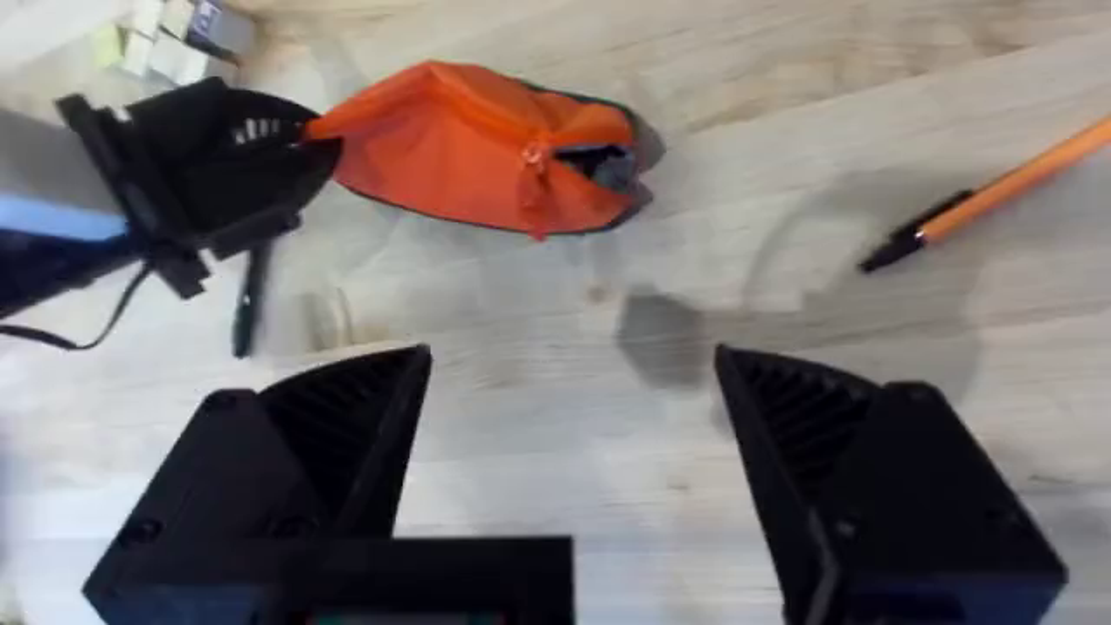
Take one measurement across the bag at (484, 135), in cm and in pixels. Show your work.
Physical size ≈ 8.9 cm
Edge pixels: (465, 222), (498, 73)
Apparent size = sqrt((498 - 465)^2 + (222 - 73)^2) = 153 px
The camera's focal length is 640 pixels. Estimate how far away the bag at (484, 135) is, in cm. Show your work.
Depth = focal length * physical size / apparent size = 640 * 8.9 / 153 = 37.2 cm
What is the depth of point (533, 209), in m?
0.335
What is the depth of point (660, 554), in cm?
39.7
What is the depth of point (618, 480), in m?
0.406
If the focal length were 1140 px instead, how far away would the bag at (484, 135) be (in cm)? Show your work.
Depth = focal length * physical size / apparent size = 1140 * 8.9 / 153 = 66.3 cm
